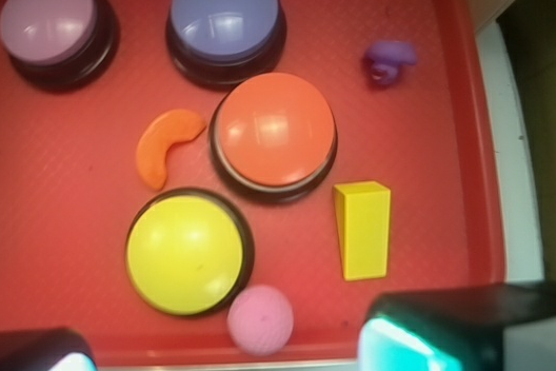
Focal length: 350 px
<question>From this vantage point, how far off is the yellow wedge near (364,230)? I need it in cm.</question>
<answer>23.0cm</answer>
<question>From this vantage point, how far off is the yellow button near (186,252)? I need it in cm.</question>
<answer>20.7cm</answer>
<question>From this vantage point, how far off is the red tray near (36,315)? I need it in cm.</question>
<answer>25.0cm</answer>
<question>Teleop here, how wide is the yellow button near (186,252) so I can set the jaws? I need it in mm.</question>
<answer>79mm</answer>
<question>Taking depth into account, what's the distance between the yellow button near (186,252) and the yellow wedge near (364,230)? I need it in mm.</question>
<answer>119mm</answer>
